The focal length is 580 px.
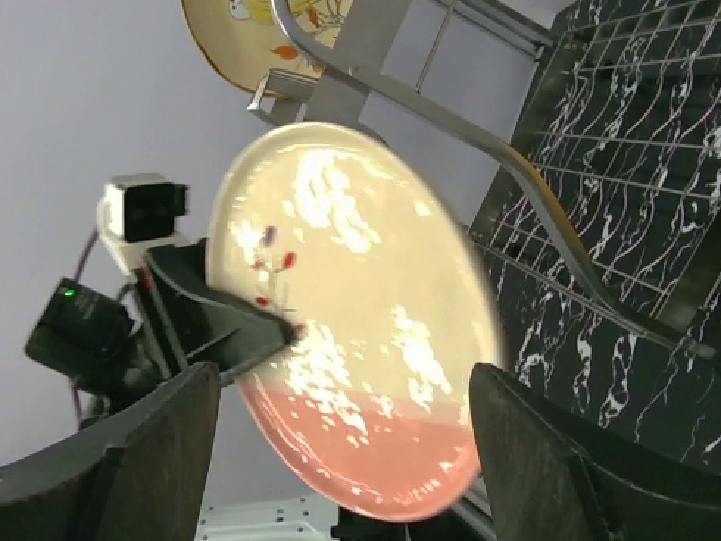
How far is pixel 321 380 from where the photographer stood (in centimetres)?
31.3

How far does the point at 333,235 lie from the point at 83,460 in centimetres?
21.0

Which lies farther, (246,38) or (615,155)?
(615,155)

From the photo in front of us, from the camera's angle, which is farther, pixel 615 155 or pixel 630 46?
pixel 630 46

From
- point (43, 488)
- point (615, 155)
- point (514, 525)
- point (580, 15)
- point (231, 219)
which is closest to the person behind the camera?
point (43, 488)

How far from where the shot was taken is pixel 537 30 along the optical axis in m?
0.98

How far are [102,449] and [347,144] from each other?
193 millimetres

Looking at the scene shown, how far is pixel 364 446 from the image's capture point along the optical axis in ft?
0.95

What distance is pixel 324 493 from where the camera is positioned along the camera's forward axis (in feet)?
1.03

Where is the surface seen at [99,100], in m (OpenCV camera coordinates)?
(-0.375, -0.243, 0.825)

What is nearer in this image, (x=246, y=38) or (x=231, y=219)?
(x=231, y=219)

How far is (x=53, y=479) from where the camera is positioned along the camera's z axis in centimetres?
7.1

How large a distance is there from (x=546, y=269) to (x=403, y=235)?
50.5cm

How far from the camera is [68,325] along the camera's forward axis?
407 millimetres

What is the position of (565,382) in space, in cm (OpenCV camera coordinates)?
(21.5, 11.8, 60.1)

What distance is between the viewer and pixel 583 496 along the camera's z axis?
7.6 centimetres

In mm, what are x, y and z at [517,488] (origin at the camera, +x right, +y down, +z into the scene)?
(29, 41, 106)

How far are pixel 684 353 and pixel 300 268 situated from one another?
1.170 ft

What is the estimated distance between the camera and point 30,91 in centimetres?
79.9

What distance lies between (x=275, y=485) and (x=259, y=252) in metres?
0.68

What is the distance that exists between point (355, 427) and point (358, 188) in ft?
0.40

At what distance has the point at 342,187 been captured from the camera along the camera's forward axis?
269 millimetres

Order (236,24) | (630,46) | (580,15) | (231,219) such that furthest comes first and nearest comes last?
(580,15), (630,46), (236,24), (231,219)
